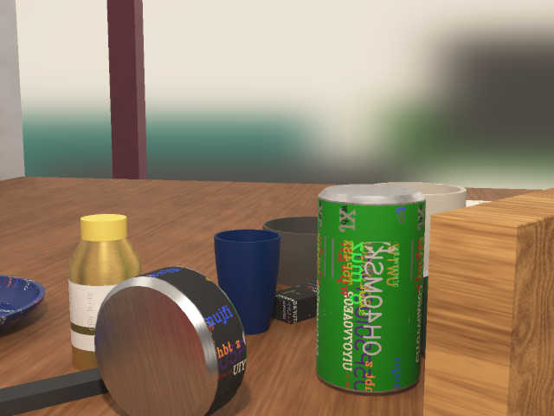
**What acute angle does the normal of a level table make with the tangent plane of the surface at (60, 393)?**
1 deg

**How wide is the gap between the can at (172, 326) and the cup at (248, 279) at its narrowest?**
4.5 in

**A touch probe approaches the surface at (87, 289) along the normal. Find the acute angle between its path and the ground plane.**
0 deg

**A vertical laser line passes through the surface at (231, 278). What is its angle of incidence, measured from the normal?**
84 deg

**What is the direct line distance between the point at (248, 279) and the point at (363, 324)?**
5.1 in

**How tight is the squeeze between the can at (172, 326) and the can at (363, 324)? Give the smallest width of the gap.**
2.7 in

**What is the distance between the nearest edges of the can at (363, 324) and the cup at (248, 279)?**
2.7 in

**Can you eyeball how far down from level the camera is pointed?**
9 deg

